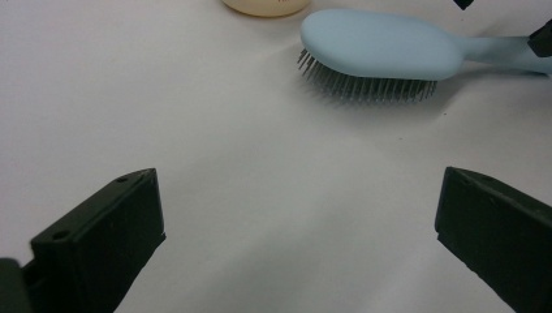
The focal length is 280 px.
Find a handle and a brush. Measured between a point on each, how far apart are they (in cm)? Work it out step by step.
Handle: pixel (504, 51), depth ≈ 21.3 cm
Brush: pixel (378, 56), depth ≈ 18.6 cm
Gap across the image ≈ 10.8 cm
Depth gap = 21.3 - 18.6 = 2.7 cm
Distance = √(gap across the image² + depth gap²) = √(10.8² + 2.7²) = 11.1 cm
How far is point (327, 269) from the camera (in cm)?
13.6
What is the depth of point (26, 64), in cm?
20.8
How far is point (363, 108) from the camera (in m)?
0.207
